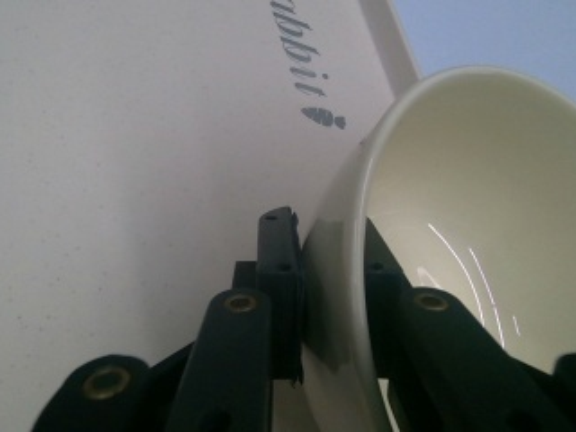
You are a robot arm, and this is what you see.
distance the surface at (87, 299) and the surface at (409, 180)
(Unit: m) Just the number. 0.123
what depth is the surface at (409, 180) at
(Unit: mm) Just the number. 158
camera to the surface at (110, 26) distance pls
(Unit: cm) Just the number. 14.5
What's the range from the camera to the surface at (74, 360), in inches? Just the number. 4.3
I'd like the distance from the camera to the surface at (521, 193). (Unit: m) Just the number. 0.162
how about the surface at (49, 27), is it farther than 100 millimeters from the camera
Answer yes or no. Yes.
